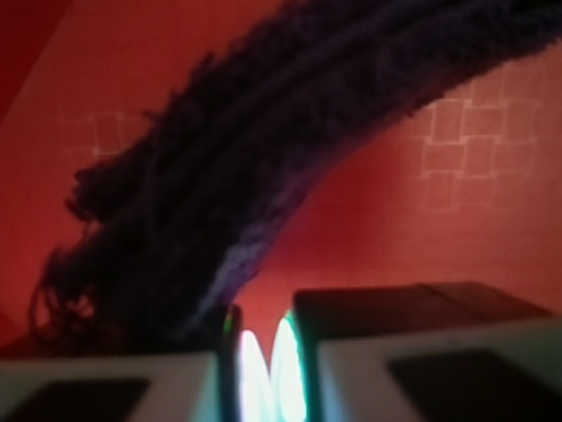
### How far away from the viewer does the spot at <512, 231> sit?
3.4 inches from the camera.

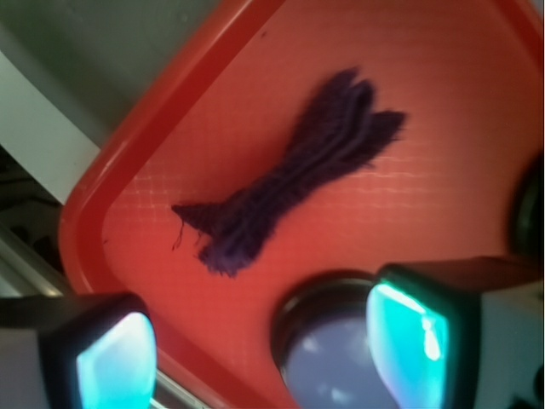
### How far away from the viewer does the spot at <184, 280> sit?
6.4 inches from the camera.

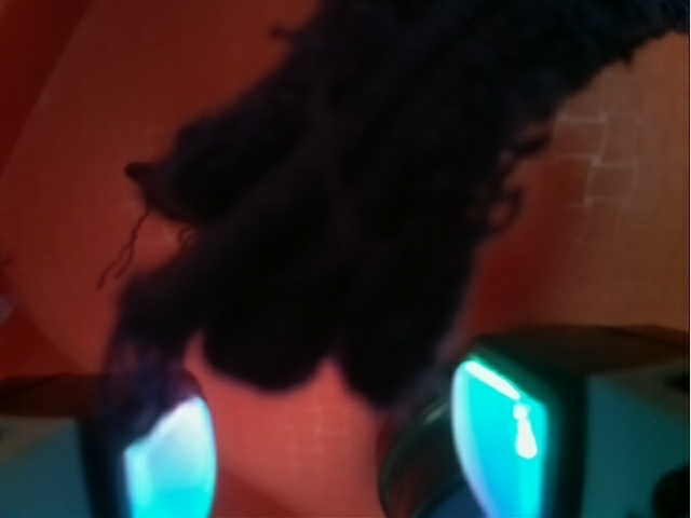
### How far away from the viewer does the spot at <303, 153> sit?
2.8 inches from the camera.

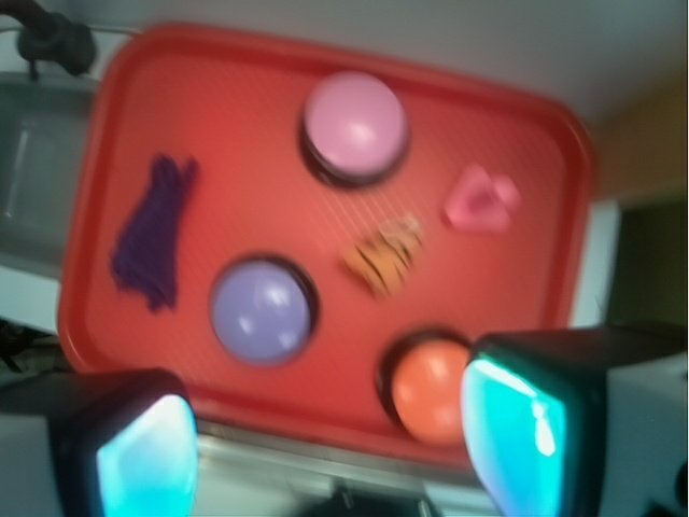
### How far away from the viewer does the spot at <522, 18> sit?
8.5 inches from the camera.

